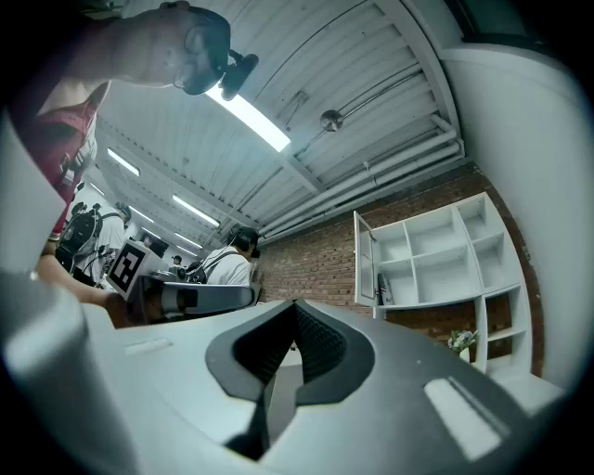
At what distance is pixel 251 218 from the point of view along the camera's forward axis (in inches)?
123.67

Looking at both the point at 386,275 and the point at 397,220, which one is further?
the point at 397,220

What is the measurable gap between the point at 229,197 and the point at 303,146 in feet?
5.96

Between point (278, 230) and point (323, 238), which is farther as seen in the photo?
point (278, 230)

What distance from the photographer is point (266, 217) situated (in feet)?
9.87

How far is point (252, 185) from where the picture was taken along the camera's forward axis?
2241mm

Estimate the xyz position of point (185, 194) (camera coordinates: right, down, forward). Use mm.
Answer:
(-2581, -924, 2644)

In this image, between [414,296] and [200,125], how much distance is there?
9.747 feet

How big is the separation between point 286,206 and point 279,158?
1.12 meters

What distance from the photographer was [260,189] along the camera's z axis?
2323 millimetres

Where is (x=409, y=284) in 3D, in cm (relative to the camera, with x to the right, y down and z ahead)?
(88.4, 39.4, 90.4)

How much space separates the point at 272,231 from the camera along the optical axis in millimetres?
2712

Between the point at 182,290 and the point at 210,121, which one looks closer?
the point at 182,290

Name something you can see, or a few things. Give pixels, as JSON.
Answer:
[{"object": "white cabinet", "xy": [437, 255]}]

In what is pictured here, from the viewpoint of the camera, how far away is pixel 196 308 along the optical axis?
0.411 ft

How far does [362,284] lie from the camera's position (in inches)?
30.37

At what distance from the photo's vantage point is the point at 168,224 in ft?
12.24

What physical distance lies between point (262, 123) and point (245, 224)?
228.1 cm
